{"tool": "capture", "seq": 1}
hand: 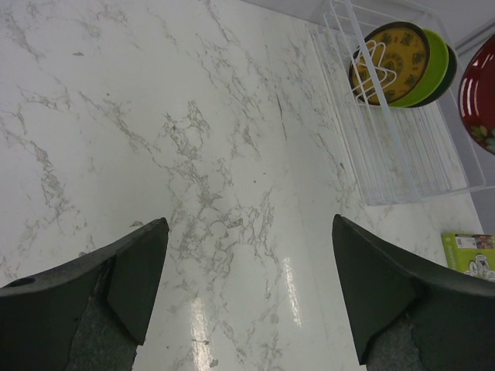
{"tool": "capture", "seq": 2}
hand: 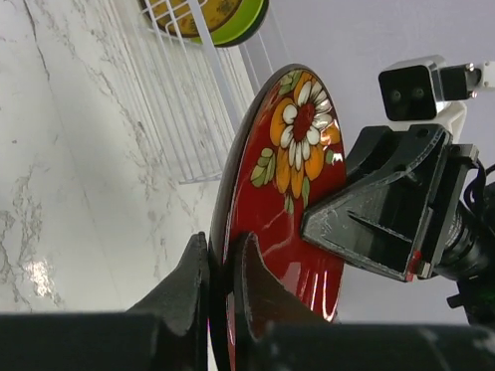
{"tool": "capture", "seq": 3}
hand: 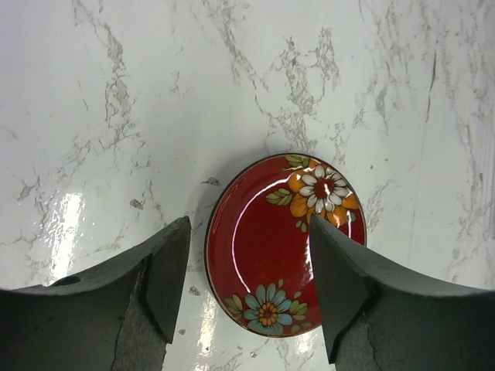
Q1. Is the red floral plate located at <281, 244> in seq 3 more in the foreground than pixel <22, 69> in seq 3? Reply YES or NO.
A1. NO.

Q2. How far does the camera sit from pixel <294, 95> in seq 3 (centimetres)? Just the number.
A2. 28.6

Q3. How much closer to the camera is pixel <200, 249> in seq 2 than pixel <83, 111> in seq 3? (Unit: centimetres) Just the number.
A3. 9.8

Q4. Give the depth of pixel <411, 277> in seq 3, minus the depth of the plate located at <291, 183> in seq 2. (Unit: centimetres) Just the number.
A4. -11.8

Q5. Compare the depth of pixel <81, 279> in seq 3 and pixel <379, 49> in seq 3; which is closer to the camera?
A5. pixel <81, 279> in seq 3

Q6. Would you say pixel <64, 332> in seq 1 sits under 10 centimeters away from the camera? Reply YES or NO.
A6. YES.

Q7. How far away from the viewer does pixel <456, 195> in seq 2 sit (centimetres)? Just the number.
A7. 25.1

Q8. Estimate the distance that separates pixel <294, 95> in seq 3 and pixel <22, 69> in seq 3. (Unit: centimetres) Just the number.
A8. 21.4

